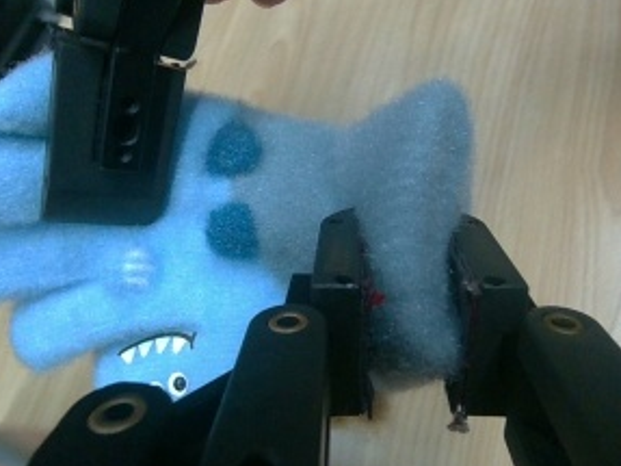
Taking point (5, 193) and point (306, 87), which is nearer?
point (5, 193)

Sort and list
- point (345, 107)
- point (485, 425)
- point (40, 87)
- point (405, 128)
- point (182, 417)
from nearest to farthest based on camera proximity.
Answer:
point (182, 417)
point (405, 128)
point (40, 87)
point (485, 425)
point (345, 107)

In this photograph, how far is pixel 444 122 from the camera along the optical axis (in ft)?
0.299

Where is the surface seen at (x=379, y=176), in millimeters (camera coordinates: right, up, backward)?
(14, 11, -94)

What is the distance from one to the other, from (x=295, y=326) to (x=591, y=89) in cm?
23.2

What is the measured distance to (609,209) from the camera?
8.01 inches

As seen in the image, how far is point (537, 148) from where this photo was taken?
228 millimetres

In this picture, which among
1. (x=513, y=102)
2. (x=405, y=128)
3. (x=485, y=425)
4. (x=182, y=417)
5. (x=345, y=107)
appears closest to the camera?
(x=182, y=417)

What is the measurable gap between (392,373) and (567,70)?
22.4 centimetres

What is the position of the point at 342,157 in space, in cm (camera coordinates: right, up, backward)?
(0.7, 1.7, -10.4)

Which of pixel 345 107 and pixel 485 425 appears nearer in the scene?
pixel 485 425

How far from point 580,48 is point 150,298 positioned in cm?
25.0

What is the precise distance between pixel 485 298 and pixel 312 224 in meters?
0.041

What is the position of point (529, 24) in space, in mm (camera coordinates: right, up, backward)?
(125, 119, -257)

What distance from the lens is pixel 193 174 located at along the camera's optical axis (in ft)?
0.354

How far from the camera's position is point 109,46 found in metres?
0.104

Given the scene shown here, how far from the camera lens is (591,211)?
207 mm

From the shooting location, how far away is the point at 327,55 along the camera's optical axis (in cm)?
31.0

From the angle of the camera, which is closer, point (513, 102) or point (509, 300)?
point (509, 300)

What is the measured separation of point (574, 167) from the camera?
217 mm

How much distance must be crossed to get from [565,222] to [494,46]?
4.53 inches

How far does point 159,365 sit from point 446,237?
0.221ft

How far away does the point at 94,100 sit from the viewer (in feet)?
0.352
